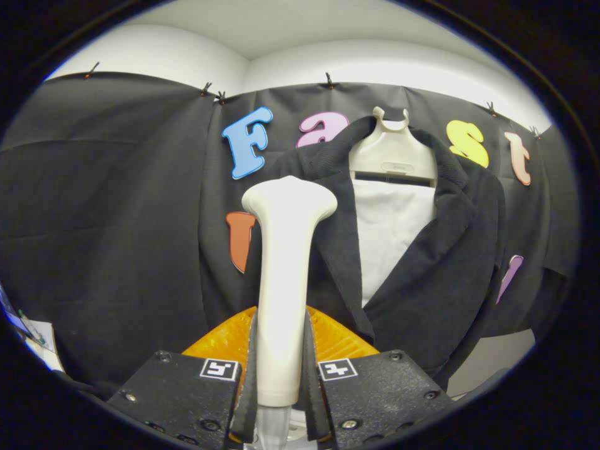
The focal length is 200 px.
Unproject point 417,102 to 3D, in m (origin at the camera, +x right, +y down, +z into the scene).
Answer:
(0.493, -0.570, 0.550)

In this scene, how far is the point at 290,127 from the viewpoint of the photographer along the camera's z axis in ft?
2.47

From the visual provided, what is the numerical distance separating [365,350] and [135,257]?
814 millimetres

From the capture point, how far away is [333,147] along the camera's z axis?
0.26m

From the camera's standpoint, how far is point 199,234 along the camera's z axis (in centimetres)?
80.9

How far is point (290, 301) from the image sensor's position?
0.12 metres

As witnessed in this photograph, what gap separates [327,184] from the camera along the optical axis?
25.7 centimetres

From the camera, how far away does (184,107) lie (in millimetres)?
642

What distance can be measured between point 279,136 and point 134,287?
3.055 feet

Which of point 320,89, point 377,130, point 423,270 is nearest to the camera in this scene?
point 423,270

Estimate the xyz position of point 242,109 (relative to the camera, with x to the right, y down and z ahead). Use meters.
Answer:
(-0.273, -0.664, 0.815)

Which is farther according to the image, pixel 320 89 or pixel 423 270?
pixel 320 89

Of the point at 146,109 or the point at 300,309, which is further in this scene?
the point at 146,109

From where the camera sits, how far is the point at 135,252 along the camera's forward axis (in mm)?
563

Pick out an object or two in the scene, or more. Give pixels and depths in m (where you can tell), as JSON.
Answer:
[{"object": "white panel", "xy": [387, 234], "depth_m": 0.245}, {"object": "black jacket", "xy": [435, 274], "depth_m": 0.208}, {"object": "cream hanger", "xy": [392, 154]}, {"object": "white garment steamer", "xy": [284, 262], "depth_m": 0.129}]

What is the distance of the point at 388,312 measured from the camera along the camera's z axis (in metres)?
0.23

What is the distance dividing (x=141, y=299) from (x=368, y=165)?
910 millimetres

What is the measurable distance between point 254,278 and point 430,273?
0.27 meters
